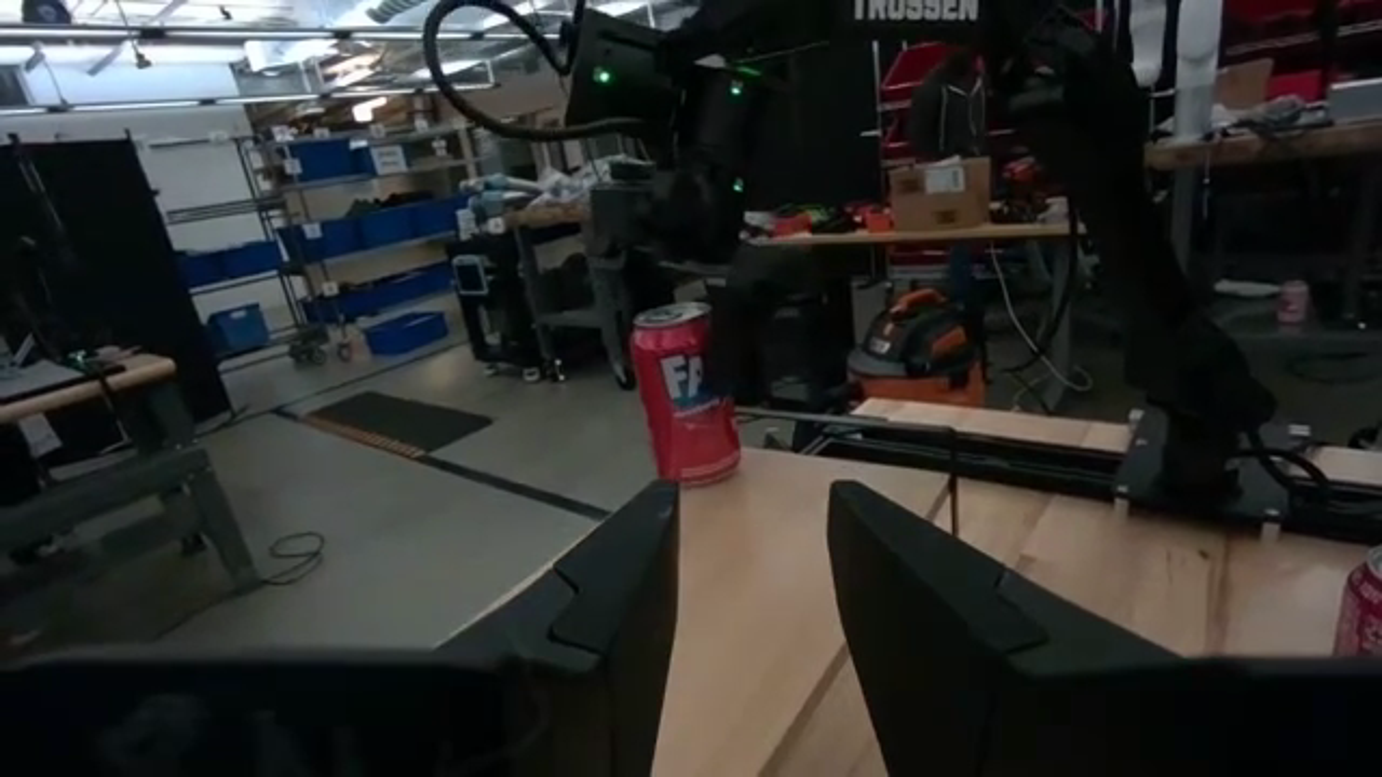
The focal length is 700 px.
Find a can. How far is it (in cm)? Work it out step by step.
Position in the image: (687, 411)
Edges: (664, 308), (706, 482)
Apparent size = √((706 - 664)² + (482 - 308)²) = 179 px
Actual size ≈ 12.5 cm
Distance = focal length · actual size / apparent size = 700 · 12.5 / 179 = 48.9 cm
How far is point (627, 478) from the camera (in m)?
2.82
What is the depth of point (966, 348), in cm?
242.2
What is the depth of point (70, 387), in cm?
191.1
